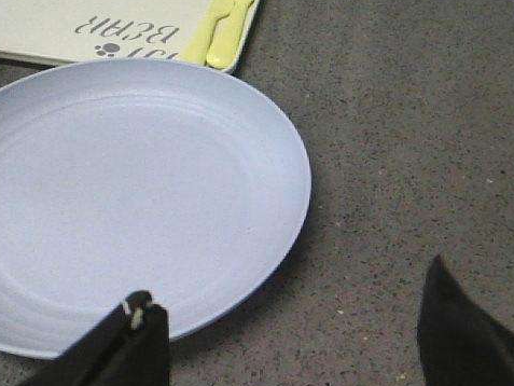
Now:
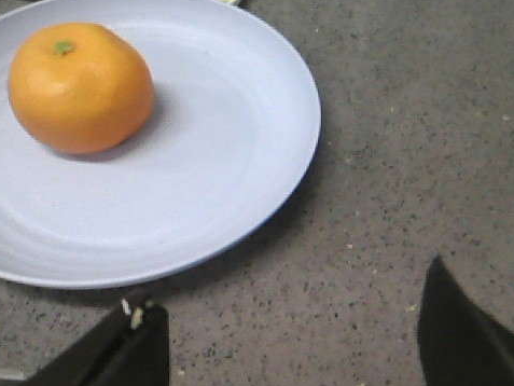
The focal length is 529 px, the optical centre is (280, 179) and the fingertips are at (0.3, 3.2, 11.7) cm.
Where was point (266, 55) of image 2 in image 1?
[259, 121]
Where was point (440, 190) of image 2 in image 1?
[428, 254]
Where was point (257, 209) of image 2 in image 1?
[249, 276]
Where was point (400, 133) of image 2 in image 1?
[388, 196]
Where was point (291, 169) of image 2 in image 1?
[283, 235]
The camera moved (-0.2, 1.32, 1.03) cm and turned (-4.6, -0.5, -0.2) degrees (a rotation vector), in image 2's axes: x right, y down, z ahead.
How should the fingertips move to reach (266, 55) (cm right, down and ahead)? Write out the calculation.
In image 1: (259, 121)
Lens distortion: small
Corrected for the turn = (259, 121) rotated by (4.6, 0.5, 0.2) degrees = (264, 78)
Parallax in y = 78 - 55 = 23 px
Pixels from centre = 78 - 179 = -101 px
Depth = (focal length * move down - pixels from centre * move ahead) / parallax = (529 * 1.32 - (-101) * 1.03) / 23 = (698.28 - (-104.03)) / 23 = 802.31 / 23 = 34.9 cm
Right of the camera = (x - centre x) * depth / focal length = (266 - 280) * 34.9 / 529 = -0.9 cm
Down from the camera = (y - centre y) * depth / focal length = (55 - 179) * 34.9 / 529 = -8.2 cm
From the fingertips = (right, down, depth) - fingertips = (-0.9, -8.2, 34.9) - (0.3, 3.2, 11.7) = (-1.2, -11.4, 23.2) cm
Between the fingers? no
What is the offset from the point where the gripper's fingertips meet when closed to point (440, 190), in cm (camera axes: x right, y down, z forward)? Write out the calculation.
In image 1: (428, 254)
Lens distortion: small
Corrected for the turn = (428, 254) rotated by (4.6, 0.5, 0.2) degrees = (432, 212)
Parallax in y = 212 - 190 = 22 px
Pixels from centre = 212 - 179 = 33 px
Depth = (focal length * move down - pixels from centre * move ahead) / parallax = (529 * 1.32 - 33 * 1.03) / 22 = (698.28 - 33.99) / 22 = 664.29 / 22 = 30.2 cm
Right of the camera = (x - centre x) * depth / focal length = (440 - 280) * 30.2 / 529 = 9.1 cm
Down from the camera = (y - centre y) * depth / focal length = (190 - 179) * 30.2 / 529 = 0.6 cm
From the fingertips = (right, down, depth) - fingertips = (9.1, 0.6, 30.2) - (0.3, 3.2, 11.7) = (8.8, -2.6, 18.5) cm
Between the fingers? no
